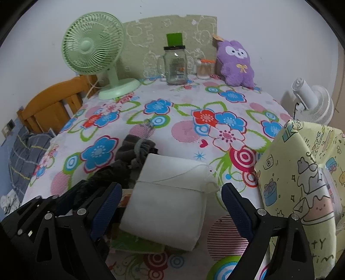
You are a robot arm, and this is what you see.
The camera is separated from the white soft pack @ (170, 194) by 4.4 in.
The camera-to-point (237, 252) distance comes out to 3.9 in.
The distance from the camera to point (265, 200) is 4.9 in.
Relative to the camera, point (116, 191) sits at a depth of 4.0 in.
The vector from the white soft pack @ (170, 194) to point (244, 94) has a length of 15.4 in.
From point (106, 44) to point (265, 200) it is 18.6 in.
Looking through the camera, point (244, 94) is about 13.8 in away.
